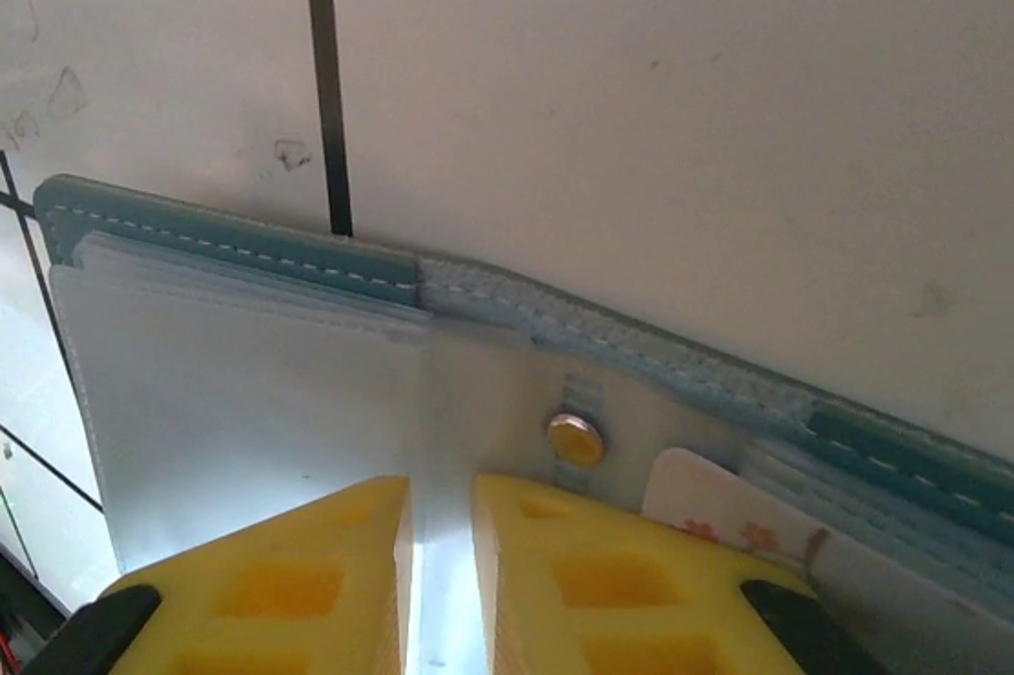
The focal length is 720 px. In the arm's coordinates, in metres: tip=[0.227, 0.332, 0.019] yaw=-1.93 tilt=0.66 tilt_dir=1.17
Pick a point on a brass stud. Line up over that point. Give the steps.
Brass stud: pixel (577, 438)
Going straight down, the gripper lands at: (449, 506)
Error right in the image ~ 0.015 m
Error up in the image ~ 0.016 m
Image right, in the arm's axes = (cos(yaw), sin(yaw)) = (cos(-1.93), sin(-1.93)) = (-0.352, -0.936)
Image up, in the arm's axes = (-sin(yaw), cos(yaw)) = (0.936, -0.352)
Move = error right * image right + error up * image up = 0.015 * (-0.352, -0.936) + 0.016 * (0.936, -0.352) = (0.010, -0.020) m
Target = tip + move = (0.227, 0.332) + (0.010, -0.020) = (0.237, 0.312) m
Distance to move = sqrt(0.010**2 + (-0.020)**2) = 0.022 m
Lined up to begin with (within 0.02 m)? 0.022 >= 0.02, so no
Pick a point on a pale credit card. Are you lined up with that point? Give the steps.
Pale credit card: pixel (723, 520)
Going straight down, the gripper lands at: (449, 506)
Error right in the image ~ 0.032 m
Error up in the image ~ 0.014 m
Image right, in the arm's axes = (cos(yaw), sin(yaw)) = (cos(-1.93), sin(-1.93)) = (-0.352, -0.936)
Image up, in the arm's axes = (-sin(yaw), cos(yaw)) = (0.936, -0.352)
Move = error right * image right + error up * image up = 0.032 * (-0.352, -0.936) + 0.014 * (0.936, -0.352) = (0.002, -0.035) m
Target = tip + move = (0.227, 0.332) + (0.002, -0.035) = (0.229, 0.297) m
Distance to move = sqrt(0.002**2 + (-0.035)**2) = 0.035 m
Lined up (within 0.02 m)? 0.035 >= 0.02, so no
